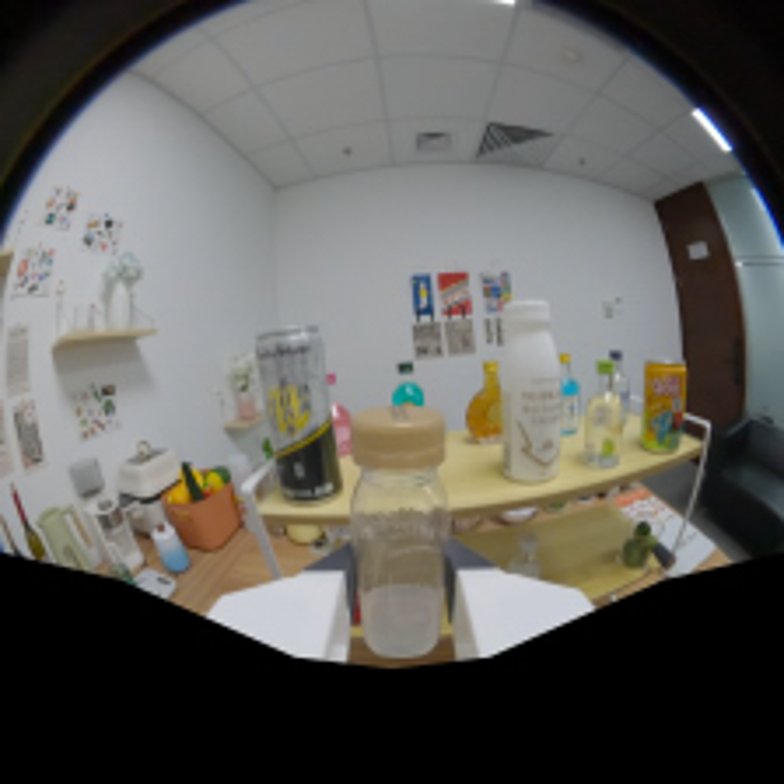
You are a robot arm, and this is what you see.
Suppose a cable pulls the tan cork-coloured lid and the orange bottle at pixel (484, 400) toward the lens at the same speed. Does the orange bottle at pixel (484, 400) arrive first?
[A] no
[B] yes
[A]
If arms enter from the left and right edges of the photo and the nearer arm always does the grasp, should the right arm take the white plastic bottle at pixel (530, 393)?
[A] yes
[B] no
[A]
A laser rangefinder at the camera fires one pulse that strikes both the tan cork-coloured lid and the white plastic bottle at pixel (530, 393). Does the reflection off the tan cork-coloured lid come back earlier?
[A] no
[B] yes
[B]
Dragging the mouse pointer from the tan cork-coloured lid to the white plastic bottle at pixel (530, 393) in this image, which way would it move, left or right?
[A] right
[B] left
[A]
